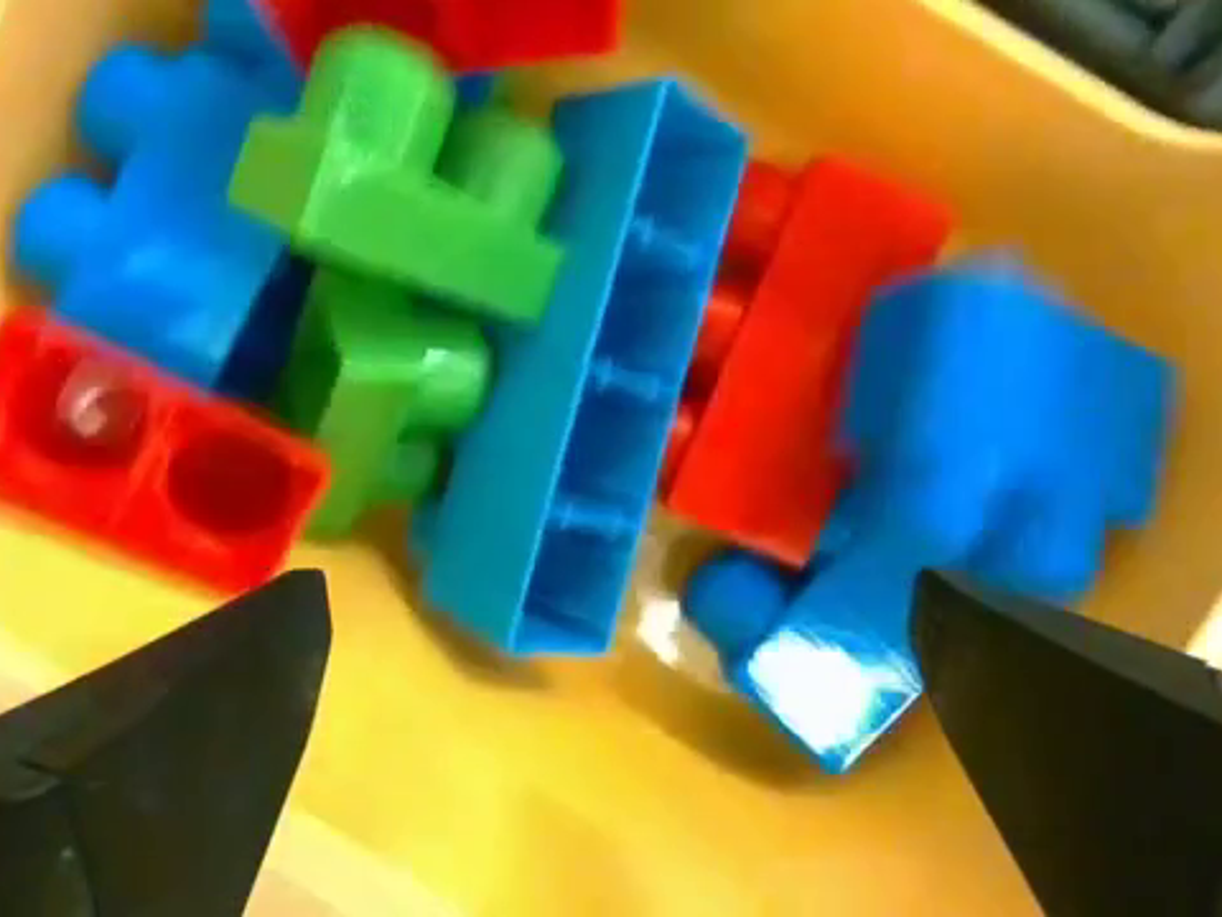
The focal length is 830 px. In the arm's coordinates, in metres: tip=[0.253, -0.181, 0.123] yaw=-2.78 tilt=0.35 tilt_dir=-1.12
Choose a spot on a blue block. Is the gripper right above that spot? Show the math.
Blue block: at (530, 526)
Spot straight below the gripper: (607, 536)
Error right in the image ≈ -0.017 m
Error up in the image ≈ 0.003 m
Image right, in the arm's axes = (cos(yaw), sin(yaw)) = (cos(-2.78), sin(-2.78)) = (-0.935, -0.354)
Image up, in the arm's axes = (-sin(yaw), cos(yaw)) = (0.354, -0.935)
Move = error right · image right + error up · image up = -0.017 · (-0.935, -0.354) + 0.003 · (0.354, -0.935) = (0.017, 0.003) m
Goal = tip + move = (0.253, -0.181) + (0.017, 0.003) = (0.270, -0.178) m
Length of the move = √(0.017² + 0.003²) = 0.017 m
Lined up (within 0.02 m)? 0.017 < 0.02, so yes
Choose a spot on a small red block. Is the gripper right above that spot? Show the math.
Small red block: at (85, 436)
Spot straight below the gripper: (607, 536)
Error right in the image ≈ -0.105 m
Error up in the image ≈ 0.022 m
Image right, in the arm's axes = (cos(yaw), sin(yaw)) = (cos(-2.78), sin(-2.78)) = (-0.935, -0.354)
Image up, in the arm's axes = (-sin(yaw), cos(yaw)) = (0.354, -0.935)
Move = error right · image right + error up · image up = -0.105 · (-0.935, -0.354) + 0.022 · (0.354, -0.935) = (0.106, 0.017) m
Goal = tip + move = (0.253, -0.181) + (0.106, 0.017) = (0.359, -0.164) m
Length of the move = √(0.106² + 0.017²) = 0.107 m
Lined up (within 0.02 m)? 0.107 ≥ 0.02, so no
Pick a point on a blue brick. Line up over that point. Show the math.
Blue brick: at (154, 263)
Spot straight below the gripper: (607, 536)
Error right in the image ≈ -0.095 m
Error up in the image ≈ 0.057 m
Image right, in the arm's axes = (cos(yaw), sin(yaw)) = (cos(-2.78), sin(-2.78)) = (-0.935, -0.354)
Image up, in the arm's axes = (-sin(yaw), cos(yaw)) = (0.354, -0.935)
Move = error right · image right + error up · image up = -0.095 · (-0.935, -0.354) + 0.057 · (0.354, -0.935) = (0.109, -0.020) m
Goal = tip + move = (0.253, -0.181) + (0.109, -0.020) = (0.362, -0.201) m
Length of the move = √(0.109² + (-0.020)²) = 0.111 m
Already lined up (within 0.02 m)? 0.111 ≥ 0.02, so no
